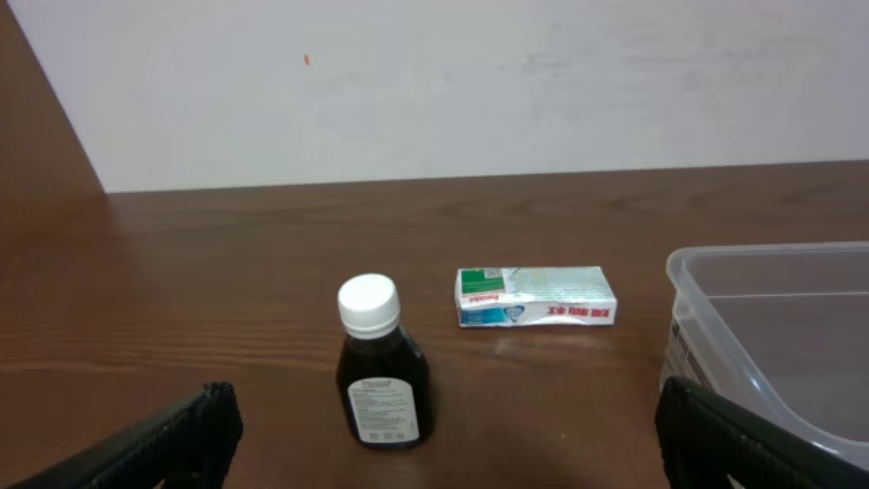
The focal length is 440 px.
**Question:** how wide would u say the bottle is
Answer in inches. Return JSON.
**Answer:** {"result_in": 1.8}

